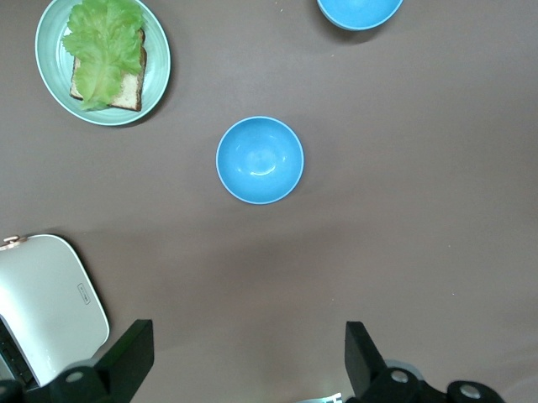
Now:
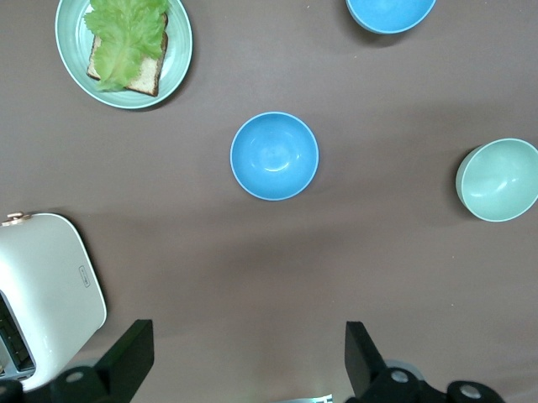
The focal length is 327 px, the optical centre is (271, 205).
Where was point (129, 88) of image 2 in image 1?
[112, 105]
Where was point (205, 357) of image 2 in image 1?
[210, 364]
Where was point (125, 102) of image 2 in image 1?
[110, 119]
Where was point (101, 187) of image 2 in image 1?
[93, 205]
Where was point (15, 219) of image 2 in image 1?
[11, 243]
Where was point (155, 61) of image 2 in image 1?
[135, 77]
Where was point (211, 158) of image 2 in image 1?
[199, 167]
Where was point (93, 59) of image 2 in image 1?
[75, 80]
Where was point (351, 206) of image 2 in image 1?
[342, 203]
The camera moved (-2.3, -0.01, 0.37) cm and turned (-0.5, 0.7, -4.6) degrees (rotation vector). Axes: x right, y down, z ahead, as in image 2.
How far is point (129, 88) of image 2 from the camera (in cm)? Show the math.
Same point in image 1: (112, 105)
Lens distortion: small
Corrected for the turn = (112, 105) rotated by (0.5, -0.7, 4.6) degrees = (115, 89)
Parallax in x = 115 − 129 = -14 px
Pixels from centre = 115 − 271 = -156 px
Depth = (focal length × move right − pixels from centre × move ahead) ÷ parallax = (327 × (-2.3) − (-156) × 0.37) ÷ (-14) = (-752.1 − (-57.72)) ÷ (-14) = -694.38 ÷ (-14) = 49.6 cm
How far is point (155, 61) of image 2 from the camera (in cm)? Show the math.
Same point in image 1: (135, 77)
Lens distortion: small
Corrected for the turn = (135, 77) rotated by (0.5, -0.7, 4.6) degrees = (141, 62)
Parallax in x = 141 − 155 = -14 px
Pixels from centre = 141 − 271 = -130 px
Depth = (focal length × move right − pixels from centre × move ahead) ÷ parallax = (327 × (-2.3) − (-130) × 0.37) ÷ (-14) = (-752.1 − (-48.1)) ÷ (-14) = -704 ÷ (-14) = 50.3 cm
